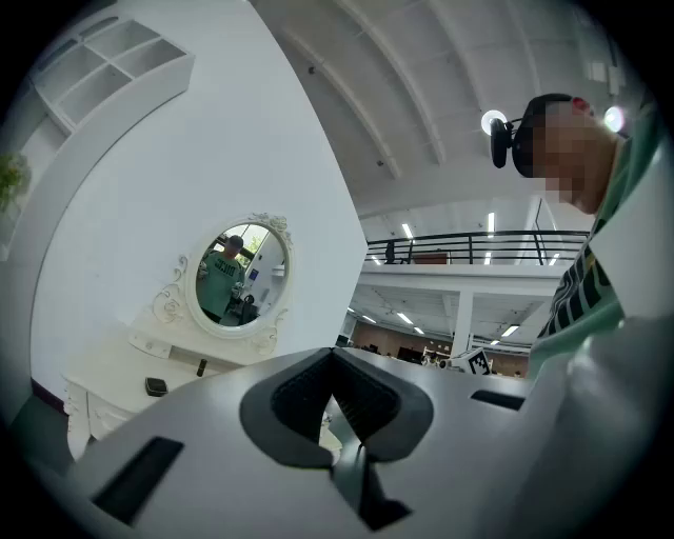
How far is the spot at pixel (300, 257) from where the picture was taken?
about 991 millimeters
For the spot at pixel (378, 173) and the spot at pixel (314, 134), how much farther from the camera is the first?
about 3443 millimeters
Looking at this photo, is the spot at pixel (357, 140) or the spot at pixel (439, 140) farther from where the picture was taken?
the spot at pixel (357, 140)
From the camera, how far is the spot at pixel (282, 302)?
about 898 millimeters
